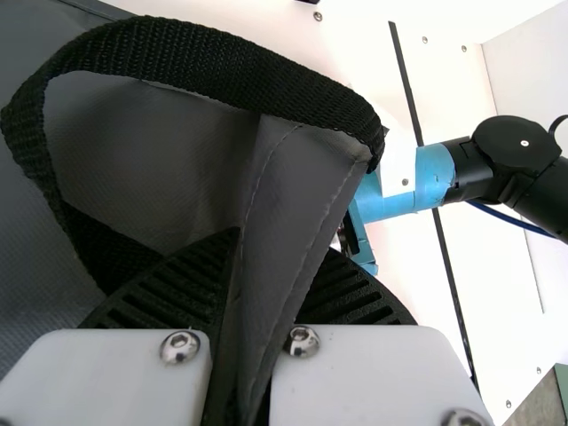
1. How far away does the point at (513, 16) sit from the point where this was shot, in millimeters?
664 mm
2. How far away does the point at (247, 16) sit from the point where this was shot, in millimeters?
413 mm
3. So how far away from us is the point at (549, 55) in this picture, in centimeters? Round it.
66 cm
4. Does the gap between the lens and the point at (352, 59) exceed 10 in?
yes
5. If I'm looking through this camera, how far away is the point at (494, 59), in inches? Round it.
29 in
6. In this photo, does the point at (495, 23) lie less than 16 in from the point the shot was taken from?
no
